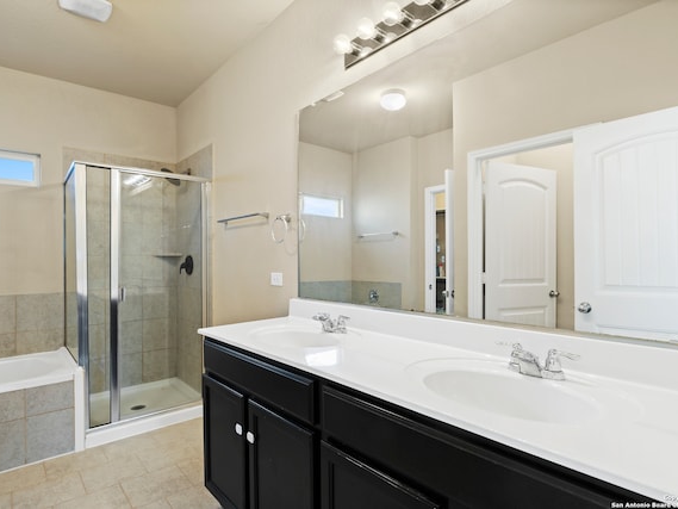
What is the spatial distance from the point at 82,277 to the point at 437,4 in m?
2.73

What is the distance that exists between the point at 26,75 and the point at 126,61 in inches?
36.4

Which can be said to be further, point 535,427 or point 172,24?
point 172,24

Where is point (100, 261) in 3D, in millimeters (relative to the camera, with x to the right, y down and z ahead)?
(-1731, 52, 2710)

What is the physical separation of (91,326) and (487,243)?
2696mm

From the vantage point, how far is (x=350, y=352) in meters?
1.42

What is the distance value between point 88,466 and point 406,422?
7.54 feet

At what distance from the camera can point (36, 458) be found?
2295 mm

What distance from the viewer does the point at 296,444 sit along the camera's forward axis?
127cm

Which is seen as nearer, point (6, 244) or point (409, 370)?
point (409, 370)

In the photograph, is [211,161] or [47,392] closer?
[47,392]

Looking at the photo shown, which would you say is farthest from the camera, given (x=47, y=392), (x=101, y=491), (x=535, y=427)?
(x=47, y=392)

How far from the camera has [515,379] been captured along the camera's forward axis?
3.60 ft

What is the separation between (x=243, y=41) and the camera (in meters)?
2.66

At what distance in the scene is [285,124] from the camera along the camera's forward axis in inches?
92.7

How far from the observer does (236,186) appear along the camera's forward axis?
2863 millimetres

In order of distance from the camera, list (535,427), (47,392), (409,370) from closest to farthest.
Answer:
1. (535,427)
2. (409,370)
3. (47,392)

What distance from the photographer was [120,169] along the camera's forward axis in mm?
2745

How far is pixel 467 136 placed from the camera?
1475mm

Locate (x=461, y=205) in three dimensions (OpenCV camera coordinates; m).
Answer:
(0.48, -0.19, 1.50)

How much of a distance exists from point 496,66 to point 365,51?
702mm

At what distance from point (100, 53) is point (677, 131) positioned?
337 centimetres

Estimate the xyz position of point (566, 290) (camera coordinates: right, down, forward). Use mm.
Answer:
(717, 113, 1204)
